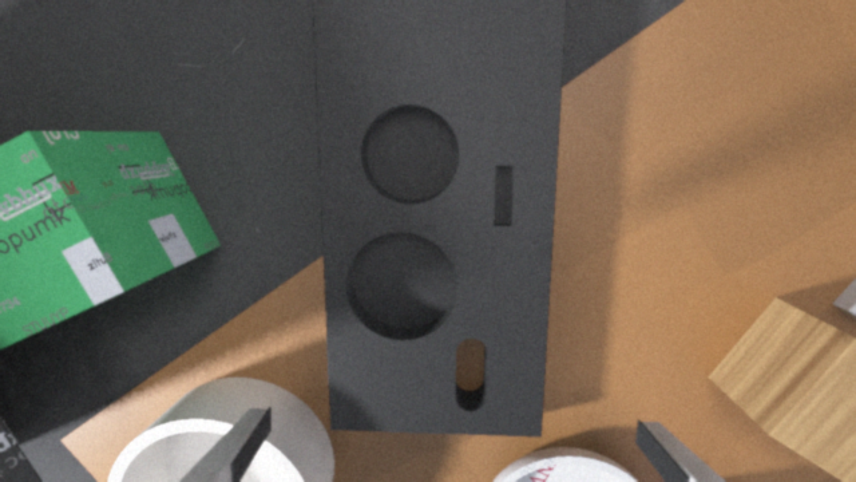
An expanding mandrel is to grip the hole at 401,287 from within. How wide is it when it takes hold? 0.044 m.
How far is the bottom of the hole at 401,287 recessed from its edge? 0.013 m.
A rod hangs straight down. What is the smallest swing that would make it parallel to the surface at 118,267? 1 degree.
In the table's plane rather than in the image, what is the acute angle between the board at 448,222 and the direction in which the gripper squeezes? 88 degrees.
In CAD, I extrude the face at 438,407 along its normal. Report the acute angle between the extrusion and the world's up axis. 0 degrees.
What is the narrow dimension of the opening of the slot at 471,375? 0.012 m.
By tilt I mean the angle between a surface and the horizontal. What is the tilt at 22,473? 52 degrees.
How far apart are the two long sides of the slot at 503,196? 0.007 m.
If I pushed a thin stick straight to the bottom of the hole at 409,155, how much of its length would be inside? 0.013 m.
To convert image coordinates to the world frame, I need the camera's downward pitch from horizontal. 77 degrees.
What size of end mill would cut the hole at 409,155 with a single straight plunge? 0.036 m.
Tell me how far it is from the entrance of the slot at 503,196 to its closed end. 0.006 m.
